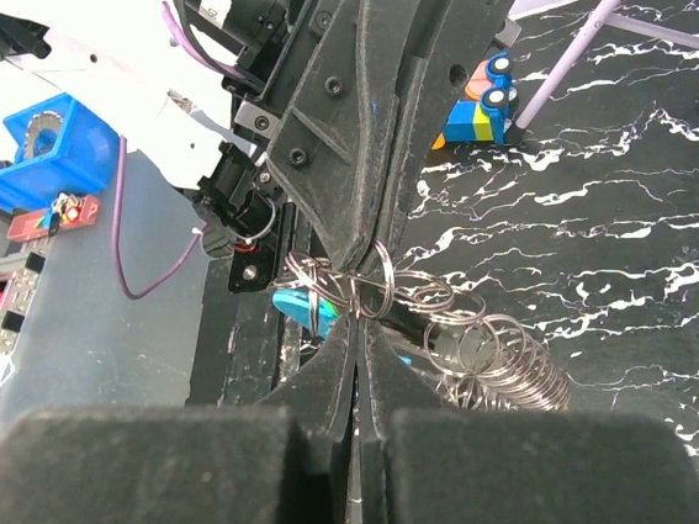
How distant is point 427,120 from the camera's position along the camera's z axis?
0.511 feet

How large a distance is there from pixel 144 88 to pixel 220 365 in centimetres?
32.4

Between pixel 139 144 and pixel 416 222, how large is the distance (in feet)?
1.011

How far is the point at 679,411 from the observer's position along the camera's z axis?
1.249 ft

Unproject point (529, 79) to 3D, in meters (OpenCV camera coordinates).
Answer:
(0.222, -0.225, 0.586)

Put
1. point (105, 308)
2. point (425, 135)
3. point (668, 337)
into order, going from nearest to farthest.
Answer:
point (425, 135) < point (668, 337) < point (105, 308)

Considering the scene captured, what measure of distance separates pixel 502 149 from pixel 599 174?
0.112 metres

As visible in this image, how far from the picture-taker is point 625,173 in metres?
0.484

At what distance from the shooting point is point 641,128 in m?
0.497

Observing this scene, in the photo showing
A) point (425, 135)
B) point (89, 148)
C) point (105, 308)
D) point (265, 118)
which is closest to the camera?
point (425, 135)

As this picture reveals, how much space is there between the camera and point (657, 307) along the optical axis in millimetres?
420

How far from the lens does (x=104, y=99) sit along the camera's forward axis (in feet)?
1.448

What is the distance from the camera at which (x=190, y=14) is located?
0.810 ft

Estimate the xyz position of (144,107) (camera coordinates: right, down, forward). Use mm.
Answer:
(-195, -147, 464)

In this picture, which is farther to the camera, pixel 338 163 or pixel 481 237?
pixel 481 237

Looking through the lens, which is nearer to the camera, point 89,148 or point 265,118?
point 265,118

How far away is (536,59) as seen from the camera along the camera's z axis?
594 millimetres

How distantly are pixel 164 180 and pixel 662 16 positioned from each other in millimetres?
739

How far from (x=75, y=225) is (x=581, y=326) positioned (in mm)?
814

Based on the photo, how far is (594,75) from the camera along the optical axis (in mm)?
549

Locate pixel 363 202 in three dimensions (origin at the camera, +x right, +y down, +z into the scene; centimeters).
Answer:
(0.4, -1.6, 13.5)

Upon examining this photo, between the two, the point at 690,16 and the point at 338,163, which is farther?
the point at 690,16

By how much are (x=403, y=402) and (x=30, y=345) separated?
34.37 inches
